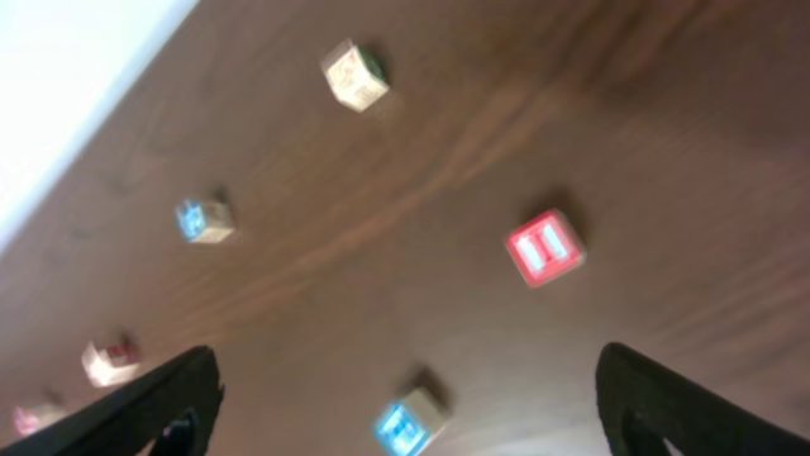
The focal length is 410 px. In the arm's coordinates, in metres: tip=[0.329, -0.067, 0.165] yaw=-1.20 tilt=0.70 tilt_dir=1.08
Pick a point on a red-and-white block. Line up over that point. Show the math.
Red-and-white block: pixel (544, 245)
Going straight down, the gripper lands at: (540, 304)
Offset right in the picture ≈ 0.009 m
Offset up in the picture ≈ 0.034 m
Picture right, in the arm's axes = (cos(yaw), sin(yaw)) = (cos(-1.20), sin(-1.20)) = (0.362, -0.932)
Picture up, in the arm's axes = (-sin(yaw), cos(yaw)) = (0.932, 0.362)
Move = offset right · picture right + offset up · picture up = 0.009 · (0.362, -0.932) + 0.034 · (0.932, 0.362) = (0.035, 0.004) m
Goal = tip + move = (0.329, -0.067) + (0.035, 0.004) = (0.364, -0.063) m
Distance to move = √(0.035² + 0.004²) = 0.035 m
Lined up already (within 0.02 m)? 0.035 ≥ 0.02, so no
